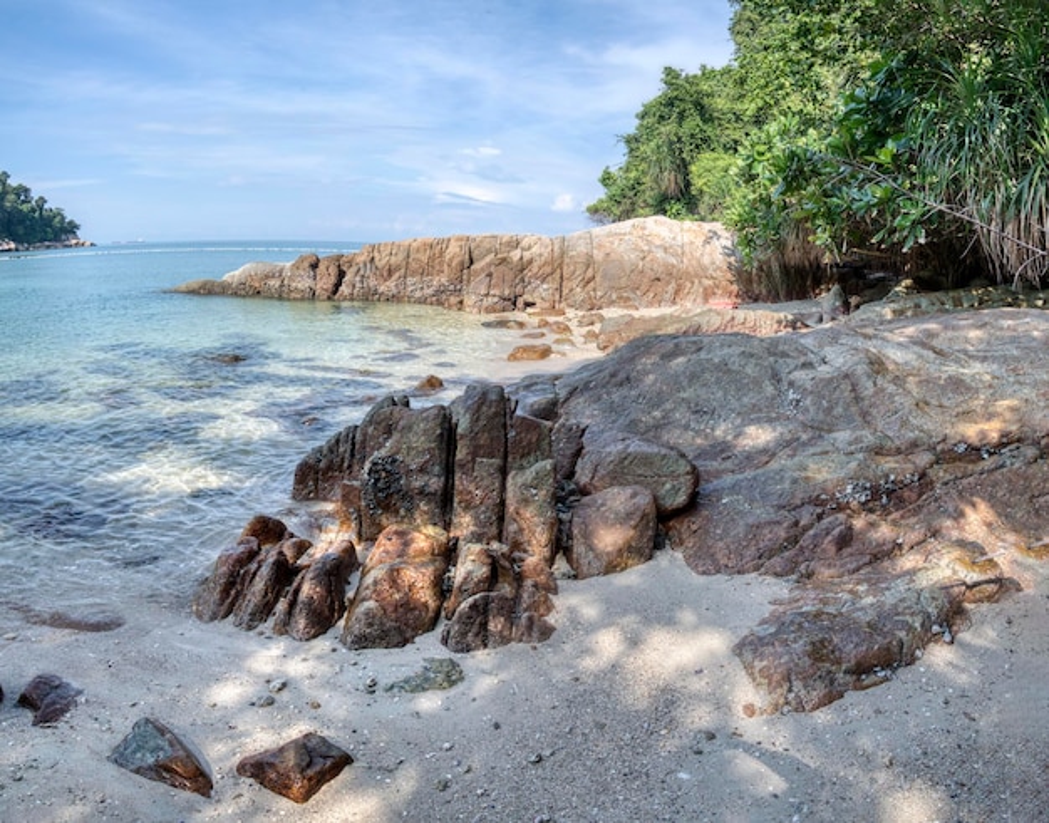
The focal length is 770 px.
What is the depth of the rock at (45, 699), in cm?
428.1
